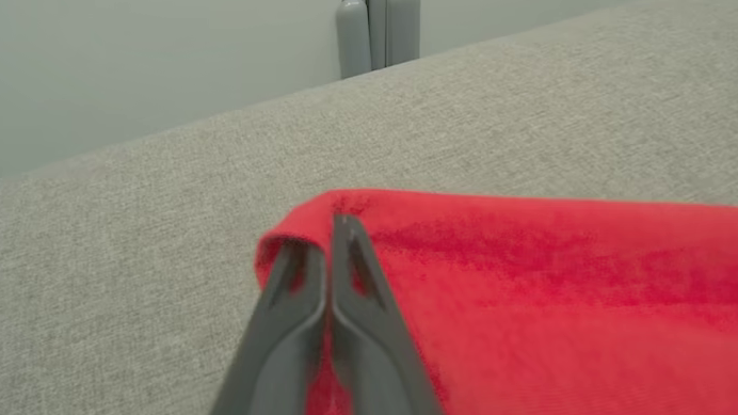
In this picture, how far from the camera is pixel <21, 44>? The depth is 49.5 cm.
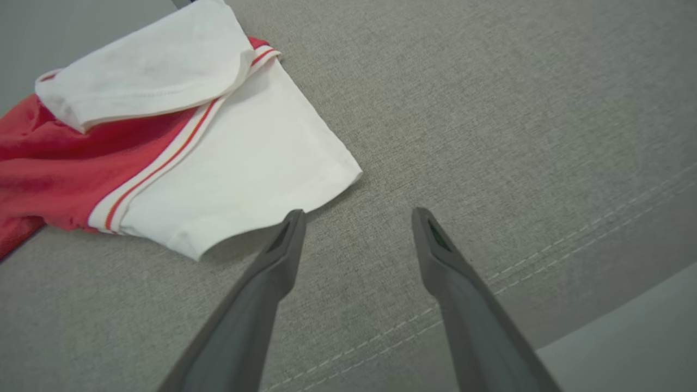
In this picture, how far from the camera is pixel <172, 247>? The depth is 12.8 cm.
